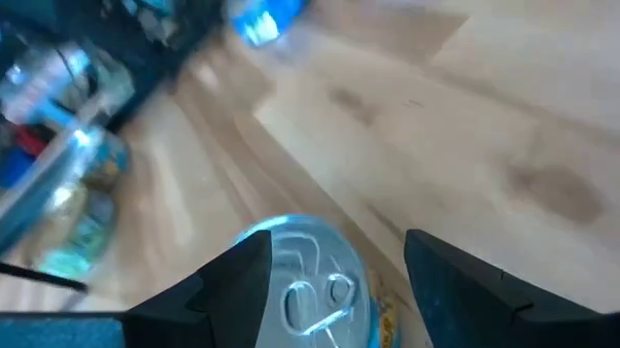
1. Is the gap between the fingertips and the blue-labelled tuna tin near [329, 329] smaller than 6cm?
Yes
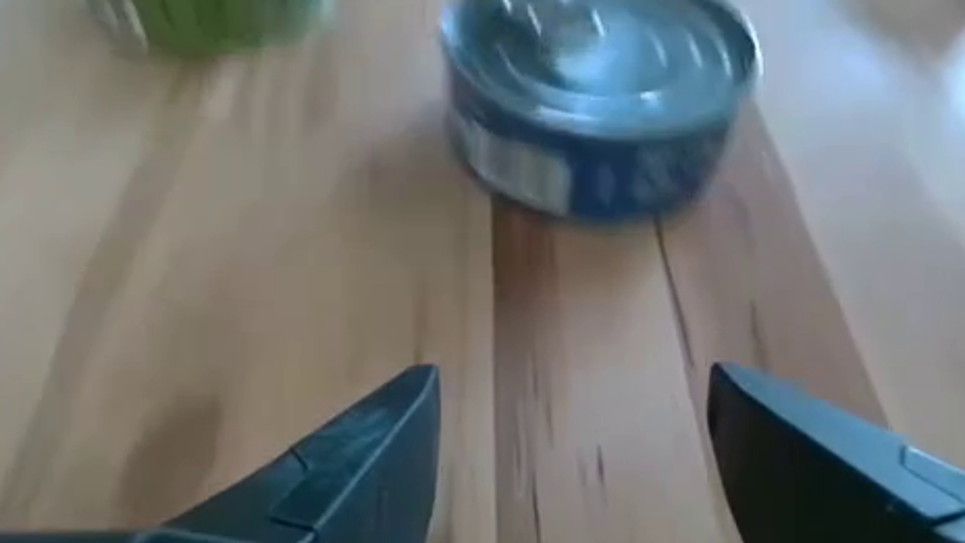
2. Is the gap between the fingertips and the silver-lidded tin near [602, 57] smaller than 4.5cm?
No
